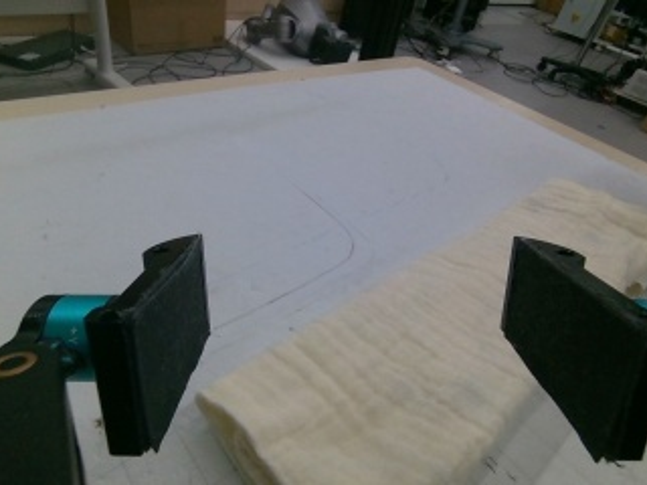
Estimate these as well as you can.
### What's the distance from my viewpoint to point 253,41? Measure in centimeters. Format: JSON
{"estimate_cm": 244.9}

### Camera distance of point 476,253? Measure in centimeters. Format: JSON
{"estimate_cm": 24.4}

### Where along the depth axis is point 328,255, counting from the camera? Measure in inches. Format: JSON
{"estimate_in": 9.8}

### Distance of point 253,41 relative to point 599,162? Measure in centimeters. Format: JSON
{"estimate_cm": 237.0}

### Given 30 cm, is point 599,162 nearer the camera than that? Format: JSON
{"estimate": false}

